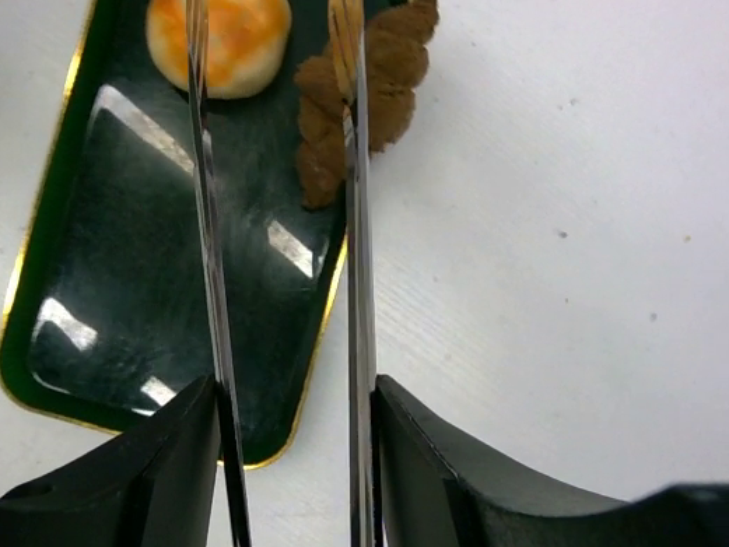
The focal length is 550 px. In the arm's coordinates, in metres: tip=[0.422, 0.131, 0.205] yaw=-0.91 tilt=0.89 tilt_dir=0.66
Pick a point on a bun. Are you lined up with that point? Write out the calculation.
Bun: pixel (249, 11)
Going straight down, the gripper lands at: (296, 329)
Offset right in the picture ≈ -0.025 m
Offset up in the picture ≈ 0.170 m
Picture right, in the arm's axes = (cos(yaw), sin(yaw)) = (cos(-0.91), sin(-0.91)) = (0.614, -0.790)
Picture up, in the arm's axes = (-sin(yaw), cos(yaw)) = (0.790, 0.614)
Move = offset right × picture right + offset up × picture up = -0.025 × (0.614, -0.790) + 0.170 × (0.790, 0.614) = (0.119, 0.124) m
Target = tip + move = (0.422, 0.131) + (0.119, 0.124) = (0.541, 0.255) m
Length of the move = √(0.119² + 0.124²) = 0.172 m
Lined up (within 0.02 m)? 0.172 ≥ 0.02, so no
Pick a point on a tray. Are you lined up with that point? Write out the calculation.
Tray: pixel (102, 337)
Going straight down, the gripper lands at: (296, 329)
Offset right in the picture ≈ -0.118 m
Offset up in the picture ≈ -0.006 m
Picture right, in the arm's axes = (cos(yaw), sin(yaw)) = (cos(-0.91), sin(-0.91)) = (0.614, -0.790)
Picture up, in the arm's axes = (-sin(yaw), cos(yaw)) = (0.790, 0.614)
Move = offset right × picture right + offset up × picture up = -0.118 × (0.614, -0.790) + (-0.006) × (0.790, 0.614) = (-0.077, 0.090) m
Target = tip + move = (0.422, 0.131) + (-0.077, 0.090) = (0.345, 0.221) m
Length of the move = √((-0.077)² + 0.090²) = 0.118 m
Lined up (within 0.02 m)? 0.118 ≥ 0.02, so no
